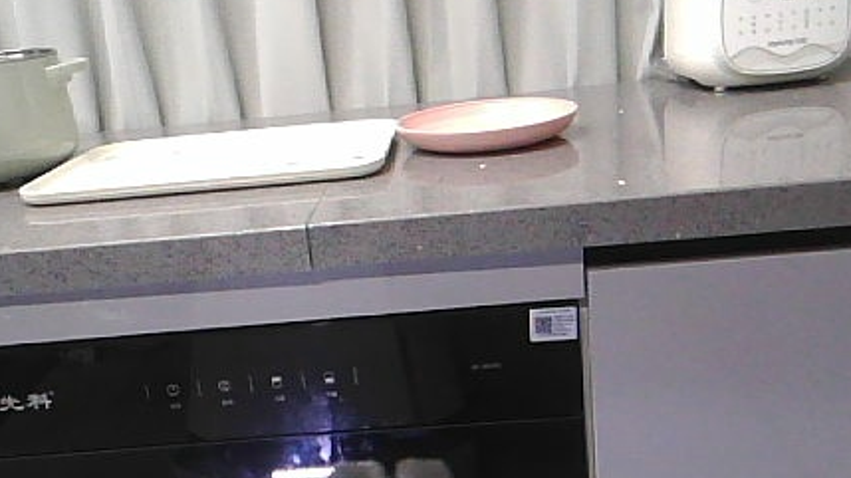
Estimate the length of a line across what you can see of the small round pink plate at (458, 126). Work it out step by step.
Actual size ≈ 18.4 cm
Opposite edges: (397, 131), (573, 118)
Apparent size = sqrt((573 - 397)^2 + (131 - 118)^2) = 176 px
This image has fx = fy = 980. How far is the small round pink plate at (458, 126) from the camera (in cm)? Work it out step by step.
Distance = focal length * actual size / apparent size = 980 * 18.4 / 176 = 102.5 cm
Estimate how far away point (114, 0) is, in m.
1.39
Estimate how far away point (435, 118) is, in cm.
114.1
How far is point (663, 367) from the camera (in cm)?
84.9
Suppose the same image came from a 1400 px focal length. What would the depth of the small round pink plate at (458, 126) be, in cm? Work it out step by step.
Distance = focal length * actual size / apparent size = 1400 * 18.4 / 176 = 146.4 cm
